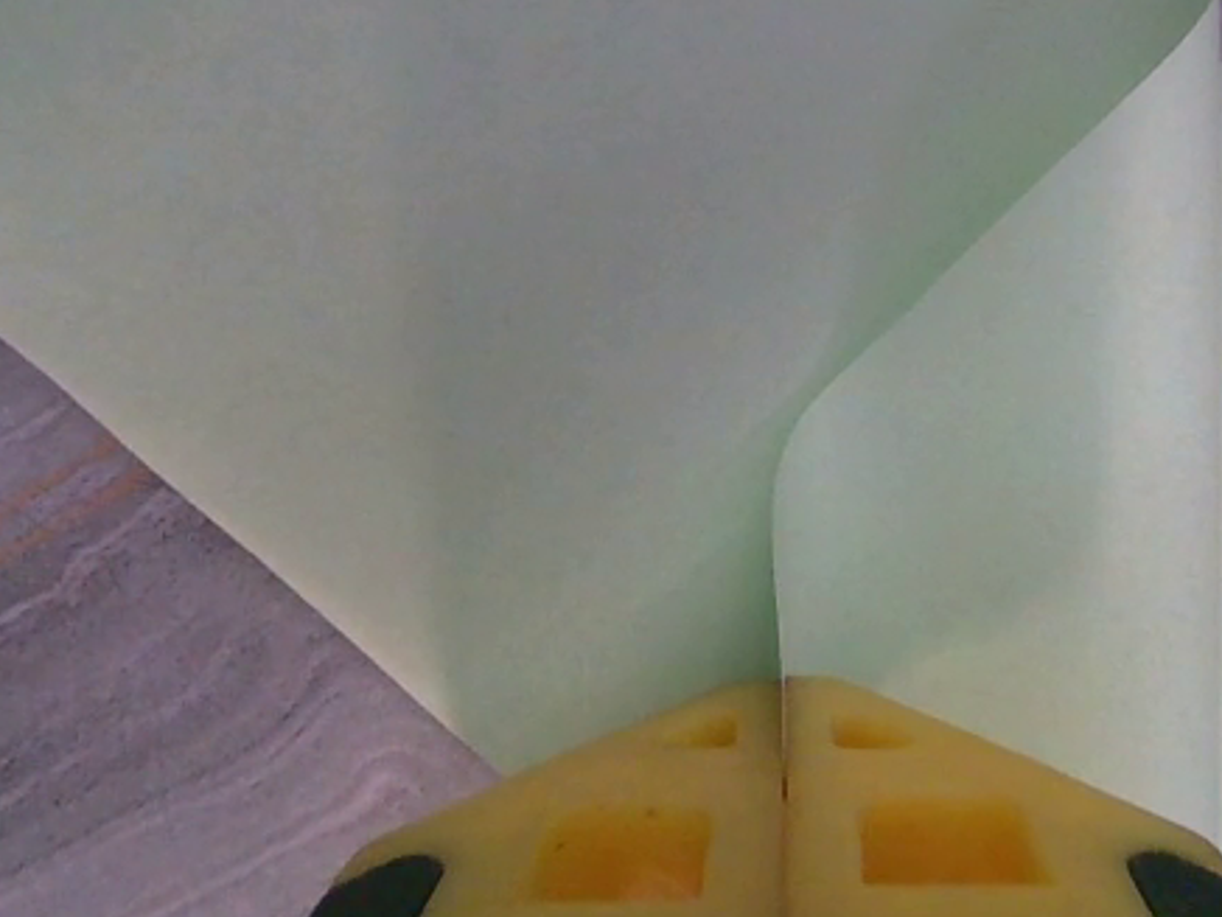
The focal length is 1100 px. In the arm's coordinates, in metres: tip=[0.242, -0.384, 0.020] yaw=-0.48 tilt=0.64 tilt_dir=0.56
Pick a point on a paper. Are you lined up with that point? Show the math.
Paper: at (413, 77)
Spot straight below the gripper: (767, 735)
Offset right in the image ≈ -0.030 m
Offset up in the image ≈ 0.054 m
Image right, in the arm's axes = (cos(yaw), sin(yaw)) = (cos(-0.48), sin(-0.48)) = (0.887, -0.462)
Image up, in the arm's axes = (-sin(yaw), cos(yaw)) = (0.462, 0.887)
Move = offset right × image right + offset up × image up = -0.030 × (0.887, -0.462) + 0.054 × (0.462, 0.887) = (-0.002, 0.062) m
Goal = tip + move = (0.242, -0.384) + (-0.002, 0.062) = (0.240, -0.322) m
Distance to move = √((-0.002)² + 0.062²) = 0.062 m
Lined up (within 0.02 m)? 0.062 ≥ 0.02, so no
